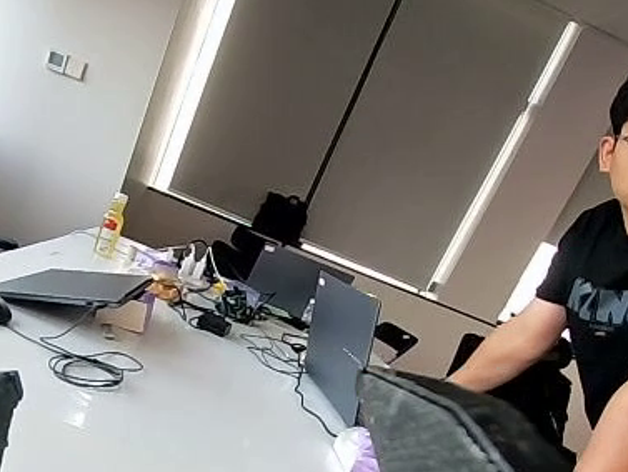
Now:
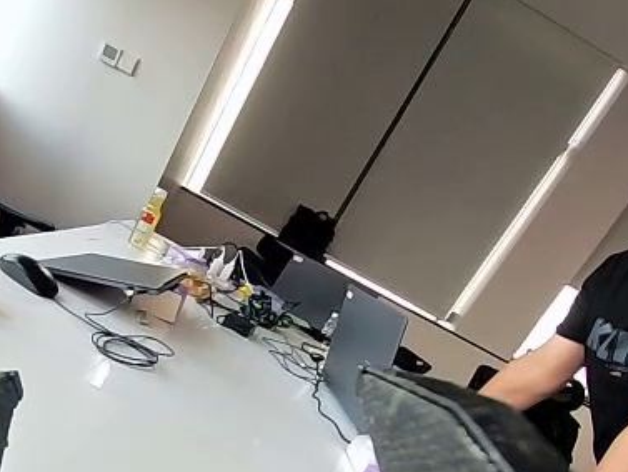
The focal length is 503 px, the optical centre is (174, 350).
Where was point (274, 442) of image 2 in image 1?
[255, 450]
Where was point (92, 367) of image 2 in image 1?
[51, 396]
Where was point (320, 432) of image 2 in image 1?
[305, 430]
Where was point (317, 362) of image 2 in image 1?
[298, 353]
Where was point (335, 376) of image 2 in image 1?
[319, 366]
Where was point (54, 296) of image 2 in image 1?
[7, 322]
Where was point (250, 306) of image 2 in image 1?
[225, 303]
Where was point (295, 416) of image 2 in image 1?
[278, 416]
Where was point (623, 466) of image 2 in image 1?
[620, 428]
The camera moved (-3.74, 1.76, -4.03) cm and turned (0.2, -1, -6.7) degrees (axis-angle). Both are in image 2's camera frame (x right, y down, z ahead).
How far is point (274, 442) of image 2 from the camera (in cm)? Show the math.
Same point in image 1: (255, 450)
Lens distortion: small
Without the rotation = (255, 450) rotated by (-0.2, 1, 6.7) degrees = (252, 461)
Parallax in x = 252 − 274 = -22 px
Pixels from centre = 252 − 174 = 78 px
Depth = (focal length × move right − pixels from centre × move ahead) / parallax = (503 × (-3.74) − 78 × (-4.03)) / (-22) = (-1881.22 − (-314.34)) / (-22) = -1566.88 / (-22) = 71.2 cm
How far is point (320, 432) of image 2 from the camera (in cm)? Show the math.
Same point in image 1: (305, 430)
Lens distortion: small
Without the rotation = (305, 430) rotated by (-0.2, 1, 6.7) degrees = (304, 447)
Parallax in x = 304 − 320 = -16 px
Pixels from centre = 304 − 174 = 130 px
Depth = (focal length × move right − pixels from centre × move ahead) / parallax = (503 × (-3.74) − 130 × (-4.03)) / (-16) = (-1881.22 − (-523.9)) / (-16) = -1357.32 / (-16) = 84.8 cm
